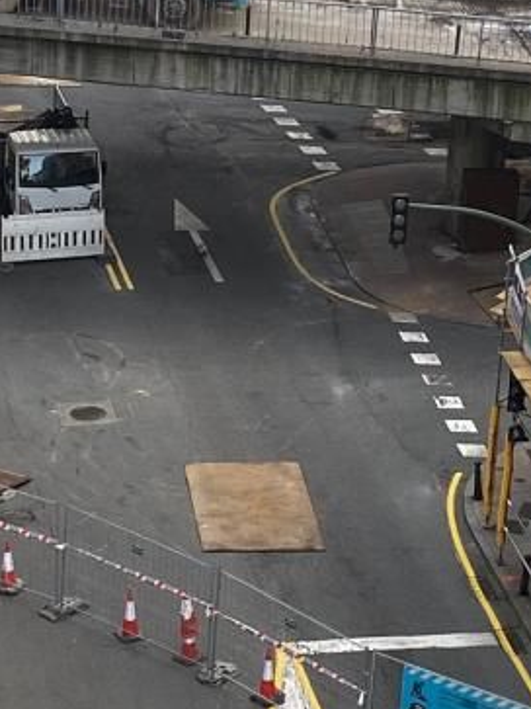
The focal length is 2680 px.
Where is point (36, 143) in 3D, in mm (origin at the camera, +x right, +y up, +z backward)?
(-4529, 4159, -52649)

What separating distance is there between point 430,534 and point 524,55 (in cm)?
1225

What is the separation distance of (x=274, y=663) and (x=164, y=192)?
2067cm

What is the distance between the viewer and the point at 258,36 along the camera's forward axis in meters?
51.9

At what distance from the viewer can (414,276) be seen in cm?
5325

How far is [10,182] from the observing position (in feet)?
174

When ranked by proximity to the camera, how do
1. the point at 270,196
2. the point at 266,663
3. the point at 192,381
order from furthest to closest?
the point at 270,196 > the point at 192,381 > the point at 266,663

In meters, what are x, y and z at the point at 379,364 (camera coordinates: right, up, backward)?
(2.10, -0.18, -49.28)

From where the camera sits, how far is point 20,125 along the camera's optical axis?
56.0 m

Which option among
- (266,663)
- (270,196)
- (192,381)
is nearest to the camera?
(266,663)

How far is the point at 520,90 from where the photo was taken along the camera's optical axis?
5117 centimetres

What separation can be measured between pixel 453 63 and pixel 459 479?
9786 mm

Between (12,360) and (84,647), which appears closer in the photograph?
(84,647)

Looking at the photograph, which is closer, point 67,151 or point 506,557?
point 506,557

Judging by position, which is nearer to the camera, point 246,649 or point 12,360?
point 246,649

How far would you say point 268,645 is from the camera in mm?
38119

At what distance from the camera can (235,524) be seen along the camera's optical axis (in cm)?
4280

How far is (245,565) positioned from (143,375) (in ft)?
25.0

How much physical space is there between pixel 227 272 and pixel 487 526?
39.1 ft

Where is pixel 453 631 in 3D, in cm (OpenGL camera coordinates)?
(277, -407, -3966)

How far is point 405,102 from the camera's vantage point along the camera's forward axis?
51.6 m

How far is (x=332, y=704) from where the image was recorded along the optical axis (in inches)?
1477

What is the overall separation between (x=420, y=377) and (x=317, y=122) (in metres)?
14.8
